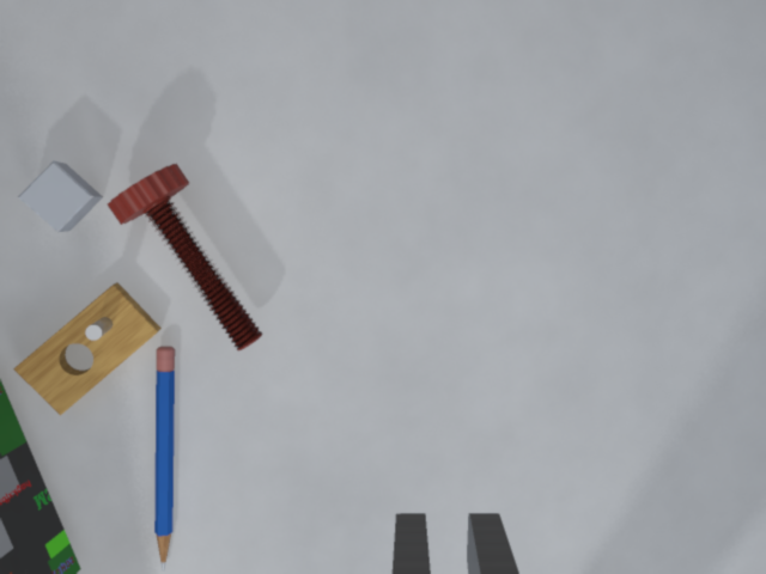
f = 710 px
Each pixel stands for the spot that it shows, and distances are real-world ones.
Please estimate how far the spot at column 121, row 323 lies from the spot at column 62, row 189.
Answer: 7 centimetres
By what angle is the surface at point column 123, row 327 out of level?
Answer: 0°
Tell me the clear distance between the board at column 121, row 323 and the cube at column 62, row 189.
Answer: 3 centimetres
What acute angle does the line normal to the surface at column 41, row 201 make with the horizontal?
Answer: 90°
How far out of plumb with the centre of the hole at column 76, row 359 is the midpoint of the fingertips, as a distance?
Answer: 12 centimetres
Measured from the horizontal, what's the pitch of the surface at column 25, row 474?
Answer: 62°
